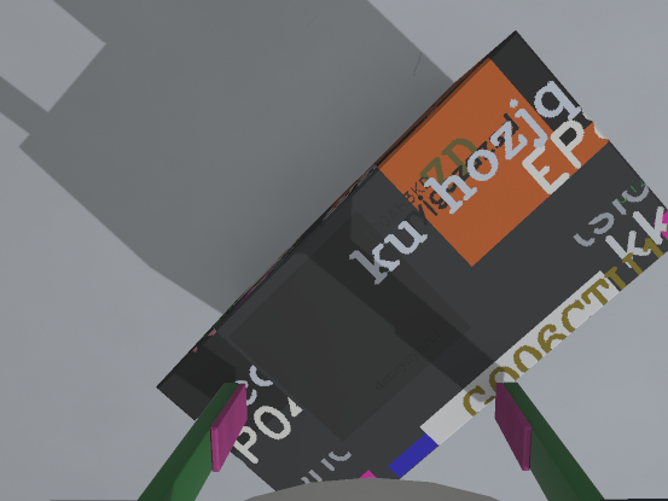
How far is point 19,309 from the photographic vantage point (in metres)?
0.254

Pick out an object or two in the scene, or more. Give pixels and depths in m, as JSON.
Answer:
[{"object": "box", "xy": [430, 280], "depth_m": 0.138}]

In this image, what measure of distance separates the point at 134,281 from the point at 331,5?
148 millimetres

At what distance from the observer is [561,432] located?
0.808 feet

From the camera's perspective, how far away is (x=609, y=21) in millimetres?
213

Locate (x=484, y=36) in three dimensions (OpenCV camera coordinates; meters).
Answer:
(0.062, -0.088, 0.218)

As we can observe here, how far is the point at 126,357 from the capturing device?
255 mm

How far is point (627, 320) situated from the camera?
0.234 metres

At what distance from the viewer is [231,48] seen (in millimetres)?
226

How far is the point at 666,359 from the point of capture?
0.774 ft

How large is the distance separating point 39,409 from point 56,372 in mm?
22

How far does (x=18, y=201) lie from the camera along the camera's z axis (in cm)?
24.5

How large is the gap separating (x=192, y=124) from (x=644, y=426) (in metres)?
0.253

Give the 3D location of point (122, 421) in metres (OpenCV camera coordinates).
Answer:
(-0.103, 0.084, 0.261)

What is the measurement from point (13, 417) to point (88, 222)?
0.106 meters
